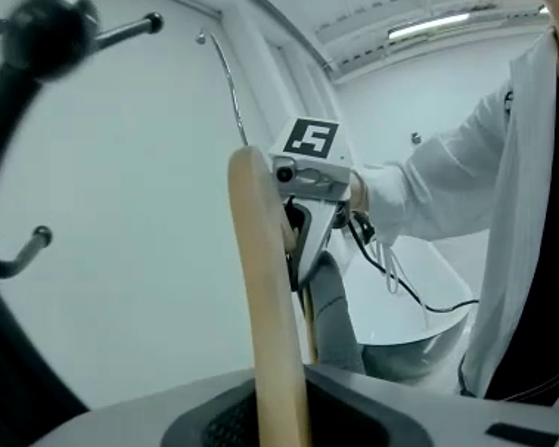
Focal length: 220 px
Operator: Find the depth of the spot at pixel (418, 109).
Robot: Around 406.9 cm
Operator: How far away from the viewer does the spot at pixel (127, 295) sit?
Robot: Around 54.3 cm
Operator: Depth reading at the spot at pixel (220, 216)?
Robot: Around 96.6 cm
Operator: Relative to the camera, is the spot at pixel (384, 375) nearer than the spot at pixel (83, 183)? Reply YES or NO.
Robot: NO
